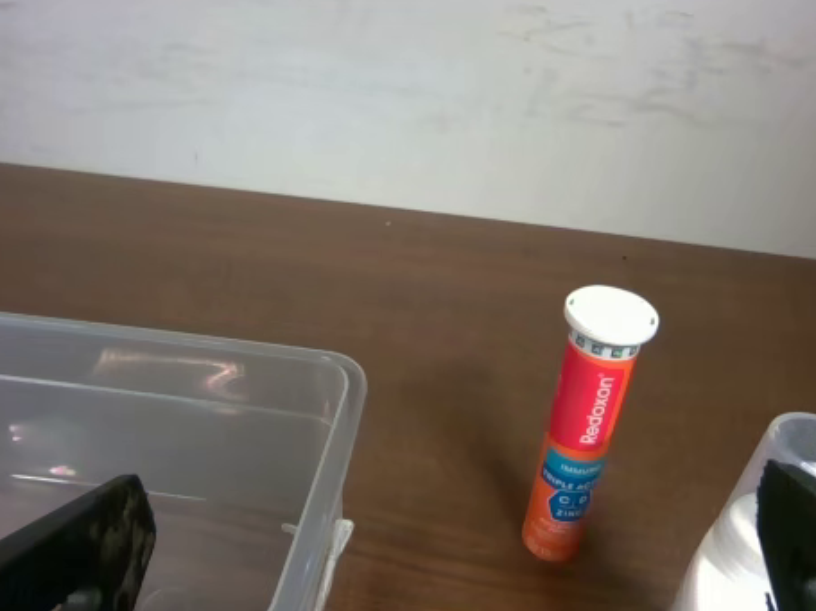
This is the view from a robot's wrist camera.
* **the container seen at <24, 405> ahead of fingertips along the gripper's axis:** 5.8 in.
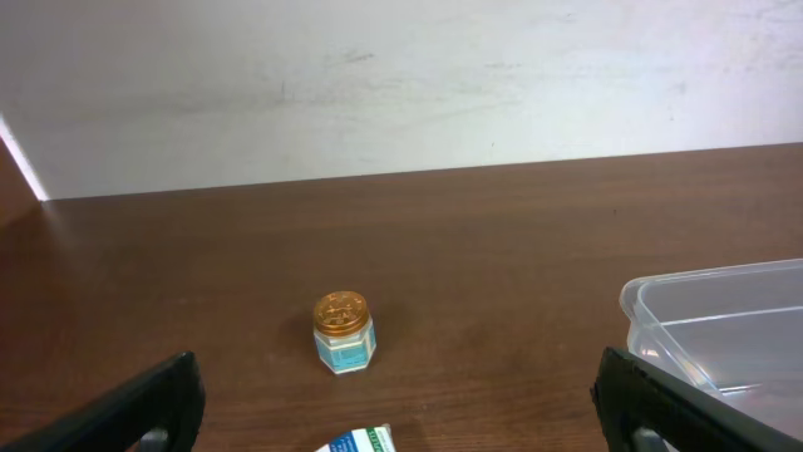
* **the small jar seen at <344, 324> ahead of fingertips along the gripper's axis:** 6.0 in.
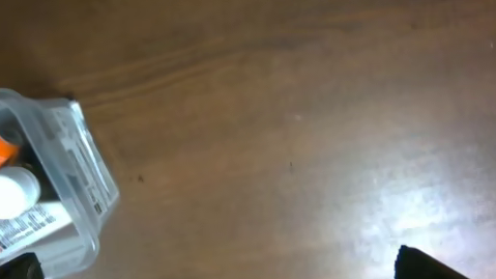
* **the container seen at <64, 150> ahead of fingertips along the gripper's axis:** 5.7 in.
